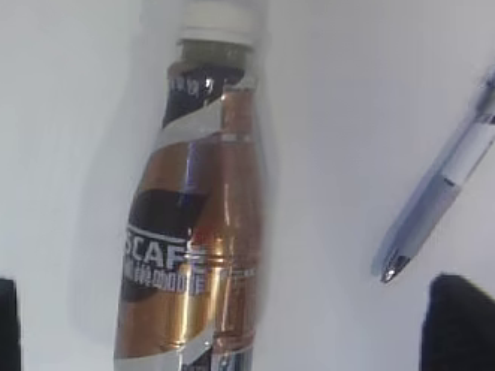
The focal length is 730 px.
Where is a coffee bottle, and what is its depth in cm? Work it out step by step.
Position in the image: (195, 252)
Edges: (131, 197), (264, 210)
Span in the image = √((264 − 131)² + (210 − 197)²) = 134 px
Real span ≈ 5.5 cm
Depth = focal length × real span / span in the image = 730 × 5.5 / 134 = 30.0 cm
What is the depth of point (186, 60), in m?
0.30
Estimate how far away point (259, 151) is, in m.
0.34
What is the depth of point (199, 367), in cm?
28.3
